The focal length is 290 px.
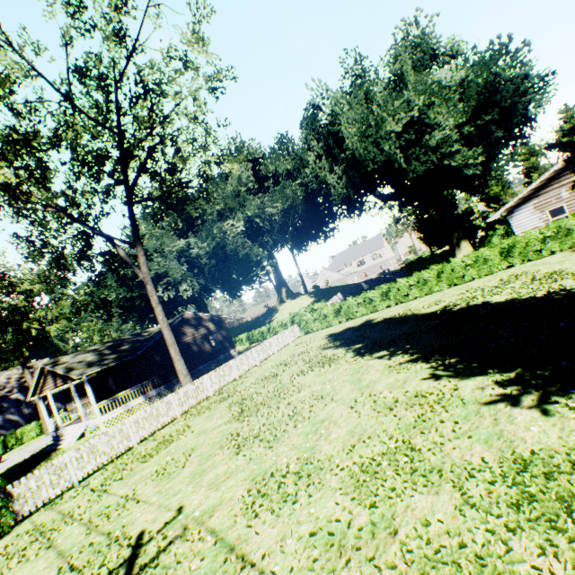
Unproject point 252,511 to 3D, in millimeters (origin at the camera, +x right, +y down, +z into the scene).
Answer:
(-703, 4438, 5691)

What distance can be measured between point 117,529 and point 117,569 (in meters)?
1.84

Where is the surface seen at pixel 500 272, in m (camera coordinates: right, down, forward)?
(14.37, -1.00, 19.36)

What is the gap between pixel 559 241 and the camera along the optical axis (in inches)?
694

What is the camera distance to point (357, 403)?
339 inches

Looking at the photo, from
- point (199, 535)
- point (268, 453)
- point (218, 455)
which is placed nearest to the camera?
point (199, 535)

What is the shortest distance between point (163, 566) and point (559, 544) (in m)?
6.04

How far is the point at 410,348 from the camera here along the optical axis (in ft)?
38.3

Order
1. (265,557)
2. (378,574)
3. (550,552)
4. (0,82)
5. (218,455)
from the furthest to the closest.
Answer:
1. (0,82)
2. (218,455)
3. (265,557)
4. (378,574)
5. (550,552)

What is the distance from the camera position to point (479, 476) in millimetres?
4406

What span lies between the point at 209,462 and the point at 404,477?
20.2 feet

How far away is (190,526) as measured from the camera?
6094 mm

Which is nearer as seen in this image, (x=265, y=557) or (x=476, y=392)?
(x=265, y=557)

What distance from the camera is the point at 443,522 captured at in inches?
153

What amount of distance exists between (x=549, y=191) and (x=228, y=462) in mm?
26323

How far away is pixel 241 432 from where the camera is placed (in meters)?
10.1

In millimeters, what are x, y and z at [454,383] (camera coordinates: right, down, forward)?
(4341, 2492, 7488)

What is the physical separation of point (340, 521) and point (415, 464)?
64.8 inches

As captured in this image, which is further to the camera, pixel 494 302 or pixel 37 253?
pixel 37 253

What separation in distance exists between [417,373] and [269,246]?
4490cm

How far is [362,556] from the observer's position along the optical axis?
3918 mm

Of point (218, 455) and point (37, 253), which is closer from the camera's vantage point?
point (218, 455)

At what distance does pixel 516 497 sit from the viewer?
12.5 ft
